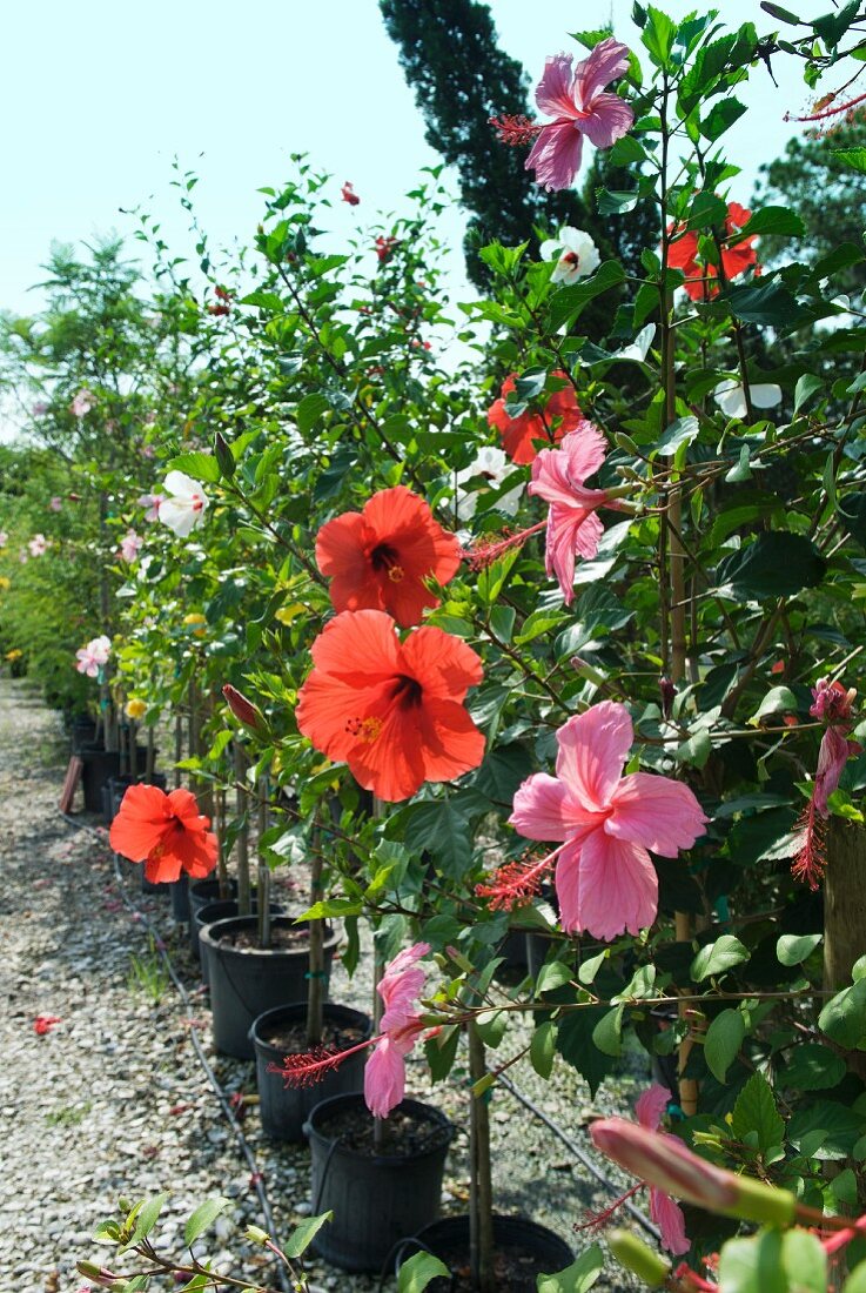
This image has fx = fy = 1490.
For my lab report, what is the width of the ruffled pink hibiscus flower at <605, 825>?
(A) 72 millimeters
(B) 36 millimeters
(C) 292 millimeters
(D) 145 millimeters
(D) 145 millimeters
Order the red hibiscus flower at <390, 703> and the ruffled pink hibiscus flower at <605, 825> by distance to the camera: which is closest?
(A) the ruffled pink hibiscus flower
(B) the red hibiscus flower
(A) the ruffled pink hibiscus flower
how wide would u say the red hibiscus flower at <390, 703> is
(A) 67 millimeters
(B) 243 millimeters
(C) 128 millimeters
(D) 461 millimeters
(C) 128 millimeters
